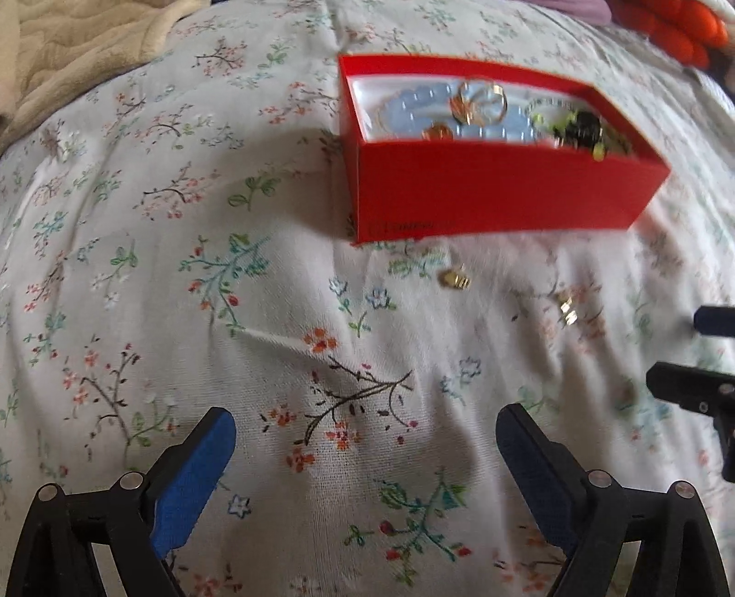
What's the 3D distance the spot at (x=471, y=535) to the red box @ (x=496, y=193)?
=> Around 139 millimetres
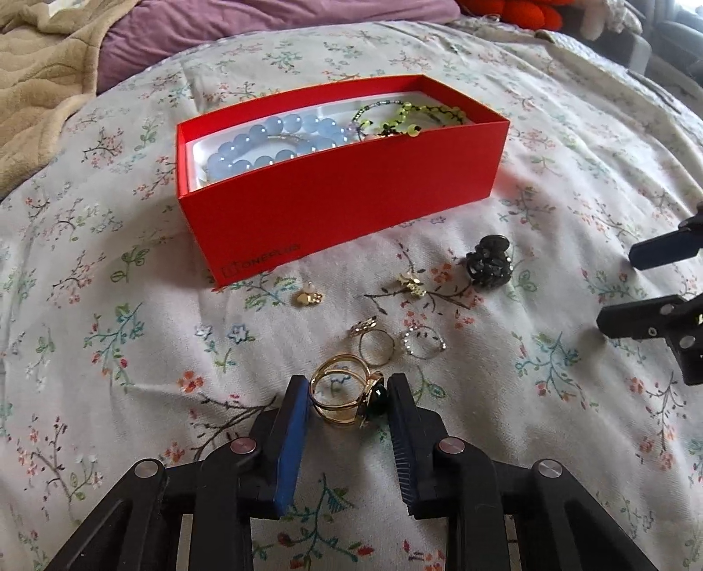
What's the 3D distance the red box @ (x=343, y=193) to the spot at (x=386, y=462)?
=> Around 117 millimetres
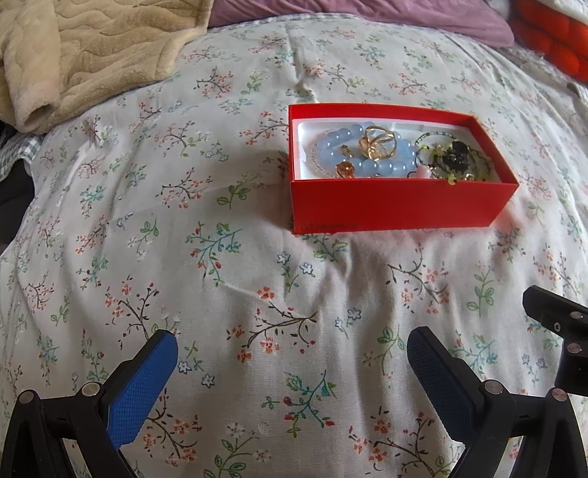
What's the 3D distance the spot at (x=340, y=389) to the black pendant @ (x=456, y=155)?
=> Around 195 millimetres
